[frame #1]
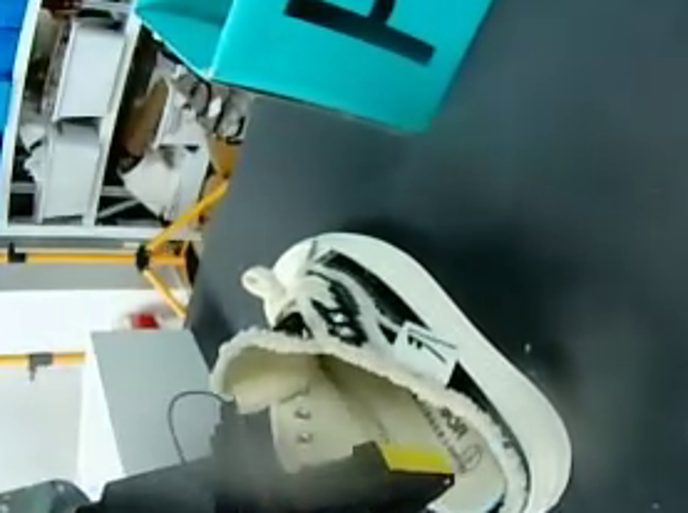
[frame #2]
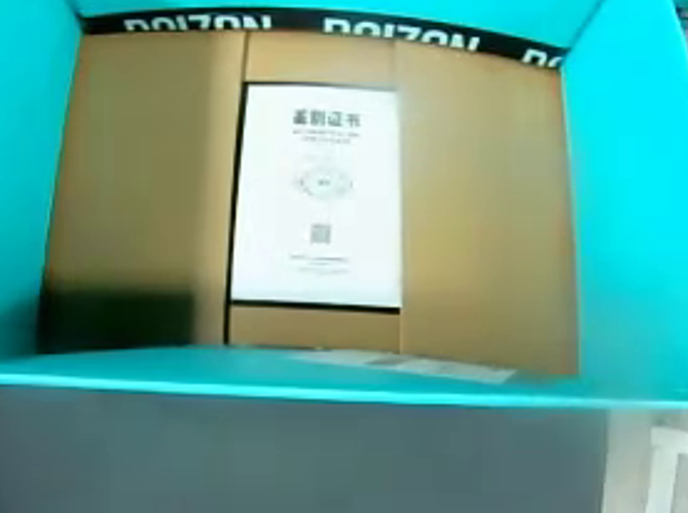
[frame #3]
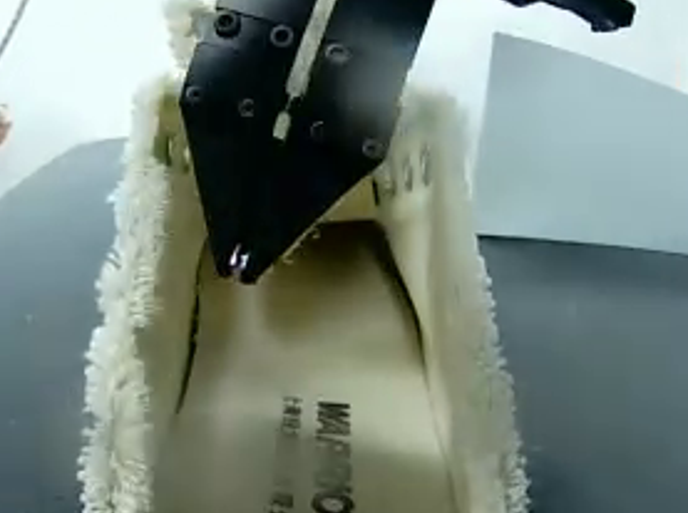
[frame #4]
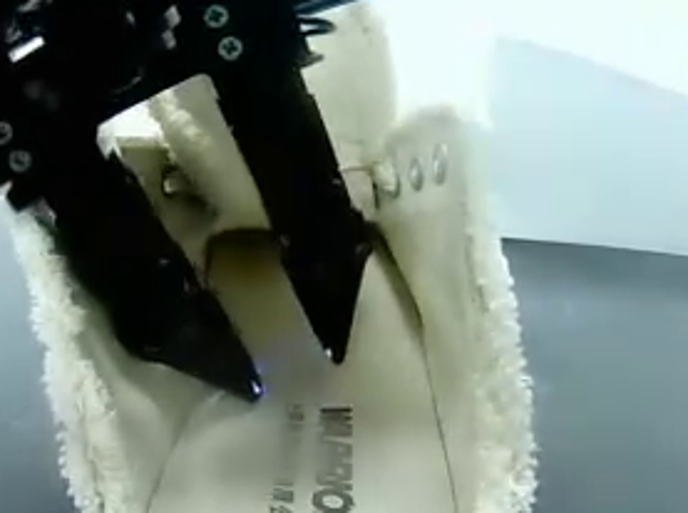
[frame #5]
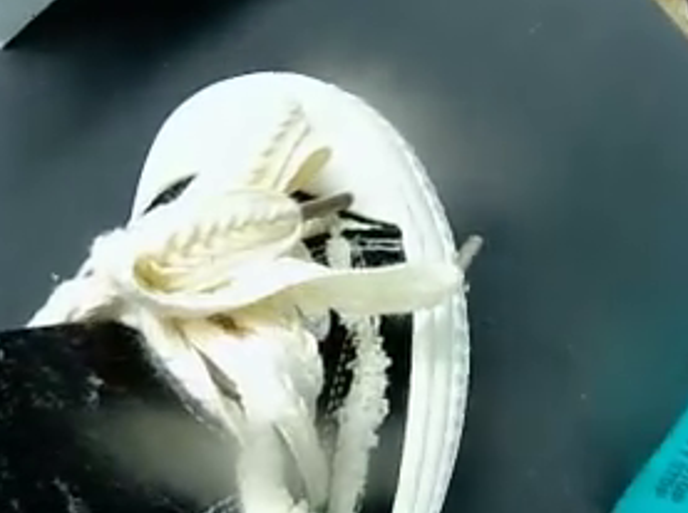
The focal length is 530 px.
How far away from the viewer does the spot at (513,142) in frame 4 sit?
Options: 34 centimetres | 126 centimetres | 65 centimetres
34 centimetres
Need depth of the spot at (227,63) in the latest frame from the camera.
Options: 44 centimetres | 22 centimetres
22 centimetres
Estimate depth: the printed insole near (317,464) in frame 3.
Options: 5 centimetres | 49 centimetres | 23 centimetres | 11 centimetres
11 centimetres
